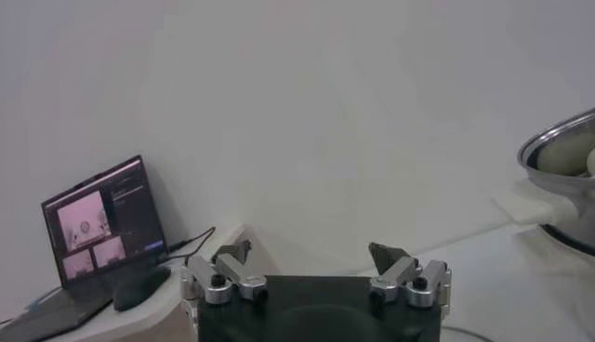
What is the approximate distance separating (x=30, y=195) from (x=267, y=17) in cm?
83.4

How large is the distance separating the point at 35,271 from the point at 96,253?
0.305m

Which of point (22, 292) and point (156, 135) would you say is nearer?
point (156, 135)

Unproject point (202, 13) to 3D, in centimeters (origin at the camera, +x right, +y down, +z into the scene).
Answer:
(-21.5, -35.3, 67.6)

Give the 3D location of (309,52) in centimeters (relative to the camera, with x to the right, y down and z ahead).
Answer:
(2.1, -25.2, 64.4)

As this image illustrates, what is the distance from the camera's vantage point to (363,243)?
69.2 centimetres

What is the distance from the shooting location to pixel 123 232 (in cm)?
76.5

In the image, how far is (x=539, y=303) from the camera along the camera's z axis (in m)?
0.418

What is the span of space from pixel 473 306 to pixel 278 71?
56.4 centimetres

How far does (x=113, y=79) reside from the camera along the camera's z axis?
0.746m

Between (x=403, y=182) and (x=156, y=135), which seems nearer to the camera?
(x=403, y=182)

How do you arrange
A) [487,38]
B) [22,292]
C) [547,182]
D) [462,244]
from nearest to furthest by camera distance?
[547,182] → [487,38] → [462,244] → [22,292]

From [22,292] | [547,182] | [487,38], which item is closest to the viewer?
[547,182]

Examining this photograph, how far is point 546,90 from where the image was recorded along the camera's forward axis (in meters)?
0.570

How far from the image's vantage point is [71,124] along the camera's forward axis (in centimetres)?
79.4

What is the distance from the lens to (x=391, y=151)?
0.645 meters

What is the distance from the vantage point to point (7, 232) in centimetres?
90.8

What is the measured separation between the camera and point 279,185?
0.708 m

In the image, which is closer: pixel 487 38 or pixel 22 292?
pixel 487 38

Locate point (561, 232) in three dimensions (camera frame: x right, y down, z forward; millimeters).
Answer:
(256, 59, 295)

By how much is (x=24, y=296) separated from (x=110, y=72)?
0.766 meters

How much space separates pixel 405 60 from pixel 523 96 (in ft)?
0.761

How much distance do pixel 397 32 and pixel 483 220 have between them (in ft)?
1.395
